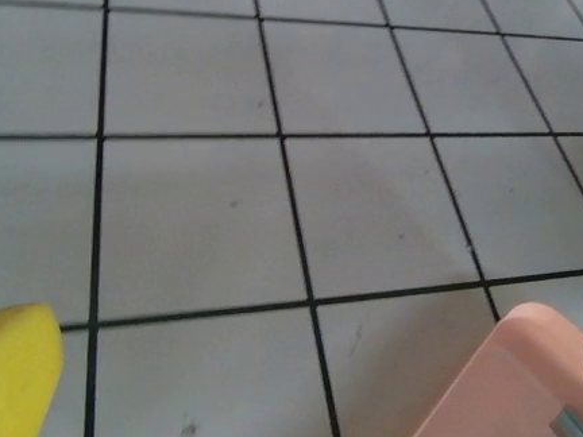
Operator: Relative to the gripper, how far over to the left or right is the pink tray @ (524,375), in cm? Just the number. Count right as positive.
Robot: 10.2
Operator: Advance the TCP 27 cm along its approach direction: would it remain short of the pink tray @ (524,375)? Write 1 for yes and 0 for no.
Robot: 0
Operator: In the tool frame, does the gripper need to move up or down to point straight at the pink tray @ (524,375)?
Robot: down
